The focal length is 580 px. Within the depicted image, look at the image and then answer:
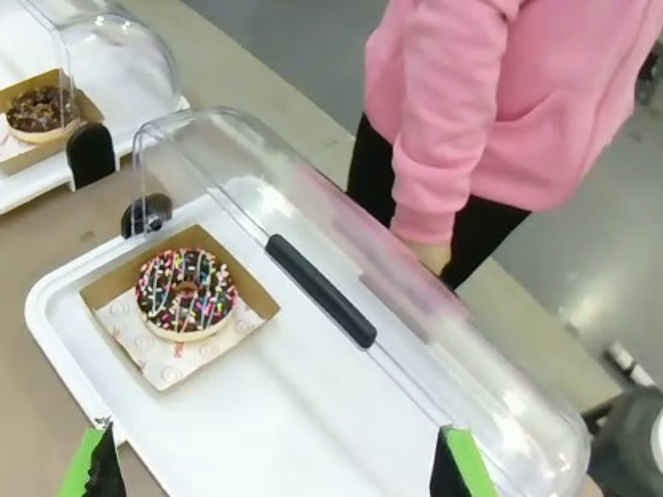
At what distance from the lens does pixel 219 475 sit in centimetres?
44.7

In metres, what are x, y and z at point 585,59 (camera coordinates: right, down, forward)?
(0.250, -0.183, 0.509)

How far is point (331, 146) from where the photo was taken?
2.148 meters

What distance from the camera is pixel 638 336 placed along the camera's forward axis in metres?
1.970

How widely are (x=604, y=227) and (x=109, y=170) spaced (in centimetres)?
220.2

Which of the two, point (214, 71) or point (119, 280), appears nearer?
point (119, 280)

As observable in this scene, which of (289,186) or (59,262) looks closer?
(289,186)

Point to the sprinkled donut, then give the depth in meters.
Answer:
(186,293), 0.512 meters

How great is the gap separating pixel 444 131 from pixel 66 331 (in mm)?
389

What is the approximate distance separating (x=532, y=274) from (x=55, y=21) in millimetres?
1852

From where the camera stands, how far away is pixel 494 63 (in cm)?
48.3

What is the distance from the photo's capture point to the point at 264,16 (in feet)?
8.767

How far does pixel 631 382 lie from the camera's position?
1802 millimetres

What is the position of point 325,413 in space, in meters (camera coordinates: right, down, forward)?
(-0.004, 0.147, 0.506)

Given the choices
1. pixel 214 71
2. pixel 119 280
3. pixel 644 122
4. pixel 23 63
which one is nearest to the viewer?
pixel 119 280

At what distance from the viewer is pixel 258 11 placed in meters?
2.698

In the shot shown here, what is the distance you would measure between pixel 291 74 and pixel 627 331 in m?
1.715

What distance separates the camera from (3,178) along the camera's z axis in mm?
583
